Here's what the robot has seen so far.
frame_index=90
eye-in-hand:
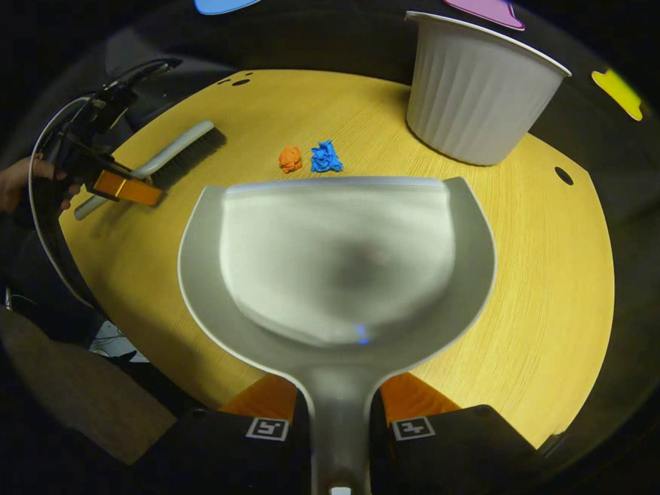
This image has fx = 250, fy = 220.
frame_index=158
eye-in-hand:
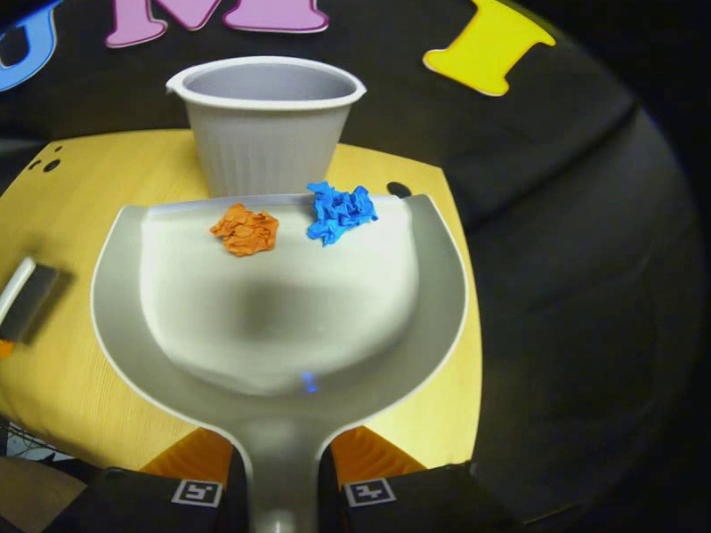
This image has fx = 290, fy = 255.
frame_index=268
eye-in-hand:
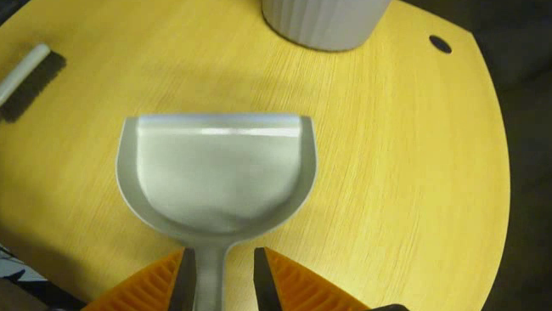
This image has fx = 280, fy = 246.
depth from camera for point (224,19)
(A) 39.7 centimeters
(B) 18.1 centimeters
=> (A) 39.7 centimeters
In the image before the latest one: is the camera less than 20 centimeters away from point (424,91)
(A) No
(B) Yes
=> (A) No
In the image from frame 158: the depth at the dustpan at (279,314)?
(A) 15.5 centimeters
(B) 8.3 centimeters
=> (A) 15.5 centimeters
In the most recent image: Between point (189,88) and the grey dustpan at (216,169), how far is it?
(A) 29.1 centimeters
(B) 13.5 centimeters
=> (B) 13.5 centimeters
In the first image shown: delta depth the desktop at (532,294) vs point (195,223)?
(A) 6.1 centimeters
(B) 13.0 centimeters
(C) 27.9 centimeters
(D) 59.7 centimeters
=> (A) 6.1 centimeters
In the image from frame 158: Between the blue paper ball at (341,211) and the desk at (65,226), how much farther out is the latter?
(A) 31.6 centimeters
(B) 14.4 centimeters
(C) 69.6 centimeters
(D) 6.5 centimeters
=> (B) 14.4 centimeters
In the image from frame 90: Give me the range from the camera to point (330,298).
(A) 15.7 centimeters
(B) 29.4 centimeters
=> (A) 15.7 centimeters
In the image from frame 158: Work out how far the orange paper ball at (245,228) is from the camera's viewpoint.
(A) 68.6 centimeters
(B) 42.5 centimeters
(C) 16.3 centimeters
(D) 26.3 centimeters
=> (C) 16.3 centimeters
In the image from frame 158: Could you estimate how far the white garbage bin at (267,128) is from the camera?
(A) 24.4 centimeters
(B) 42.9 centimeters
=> (A) 24.4 centimeters
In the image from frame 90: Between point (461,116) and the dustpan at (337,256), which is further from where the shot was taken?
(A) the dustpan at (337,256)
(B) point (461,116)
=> (B) point (461,116)
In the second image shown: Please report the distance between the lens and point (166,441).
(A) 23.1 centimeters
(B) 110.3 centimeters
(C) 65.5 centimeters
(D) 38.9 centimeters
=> (A) 23.1 centimeters
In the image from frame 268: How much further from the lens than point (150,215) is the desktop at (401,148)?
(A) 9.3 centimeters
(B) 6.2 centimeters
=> (A) 9.3 centimeters
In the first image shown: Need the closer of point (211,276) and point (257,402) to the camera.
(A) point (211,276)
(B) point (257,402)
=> (B) point (257,402)
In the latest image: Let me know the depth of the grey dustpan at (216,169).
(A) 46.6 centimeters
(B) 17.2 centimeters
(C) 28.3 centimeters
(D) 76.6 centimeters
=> (C) 28.3 centimeters
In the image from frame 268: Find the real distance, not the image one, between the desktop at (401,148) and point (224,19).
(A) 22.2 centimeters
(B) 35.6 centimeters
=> (B) 35.6 centimeters
